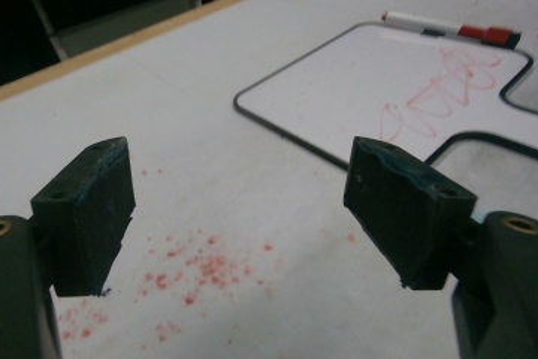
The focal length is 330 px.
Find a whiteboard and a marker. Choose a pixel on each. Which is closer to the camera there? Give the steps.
Whiteboard: at (384, 90), depth ≈ 24.4 cm
Marker: at (452, 27), depth ≈ 29.0 cm
Depths: 24.4 < 29.0
Answer: whiteboard
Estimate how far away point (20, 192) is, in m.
0.235
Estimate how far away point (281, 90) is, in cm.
26.7
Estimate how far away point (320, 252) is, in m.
0.167
